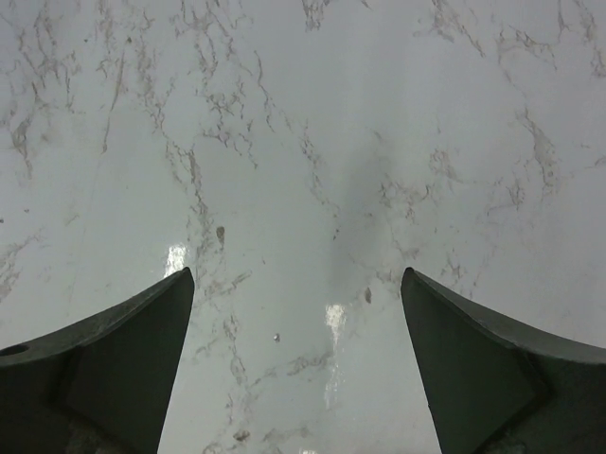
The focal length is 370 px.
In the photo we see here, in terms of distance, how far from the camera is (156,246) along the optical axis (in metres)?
0.302

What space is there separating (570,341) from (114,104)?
1.107ft

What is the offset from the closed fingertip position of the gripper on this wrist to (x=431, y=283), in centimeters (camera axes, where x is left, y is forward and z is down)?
(-4.7, -2.2, -0.2)

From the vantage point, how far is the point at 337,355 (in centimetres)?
29.5

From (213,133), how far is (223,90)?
0.037m

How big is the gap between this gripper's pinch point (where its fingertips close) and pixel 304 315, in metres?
0.156

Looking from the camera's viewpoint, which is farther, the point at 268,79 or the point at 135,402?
the point at 268,79

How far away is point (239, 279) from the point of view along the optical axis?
29.9cm

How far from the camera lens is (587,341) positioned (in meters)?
0.290

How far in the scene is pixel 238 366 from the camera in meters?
0.297

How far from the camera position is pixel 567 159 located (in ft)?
0.971

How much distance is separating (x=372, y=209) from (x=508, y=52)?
0.171m

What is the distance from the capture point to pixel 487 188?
11.68 inches

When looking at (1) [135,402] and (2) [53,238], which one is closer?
(1) [135,402]

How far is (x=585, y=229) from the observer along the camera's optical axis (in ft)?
0.963

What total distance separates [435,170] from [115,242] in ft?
0.876

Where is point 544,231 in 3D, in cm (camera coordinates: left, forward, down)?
(-19.6, 29.4, 0.3)

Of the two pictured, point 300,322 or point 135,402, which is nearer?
point 135,402

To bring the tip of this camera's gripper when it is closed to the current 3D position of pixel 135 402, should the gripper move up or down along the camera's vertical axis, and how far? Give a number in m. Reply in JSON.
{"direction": "down", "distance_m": 0.026}

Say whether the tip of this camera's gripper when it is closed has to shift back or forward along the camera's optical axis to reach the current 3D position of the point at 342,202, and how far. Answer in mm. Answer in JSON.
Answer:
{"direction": "forward", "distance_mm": 150}

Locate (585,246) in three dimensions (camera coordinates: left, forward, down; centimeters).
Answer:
(-22.8, 29.3, 1.5)

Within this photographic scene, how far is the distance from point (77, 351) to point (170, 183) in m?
0.246

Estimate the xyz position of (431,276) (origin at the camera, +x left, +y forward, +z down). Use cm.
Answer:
(-10.4, 29.5, 3.9)

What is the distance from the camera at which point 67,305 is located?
0.991ft

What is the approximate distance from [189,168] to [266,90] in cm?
9.0
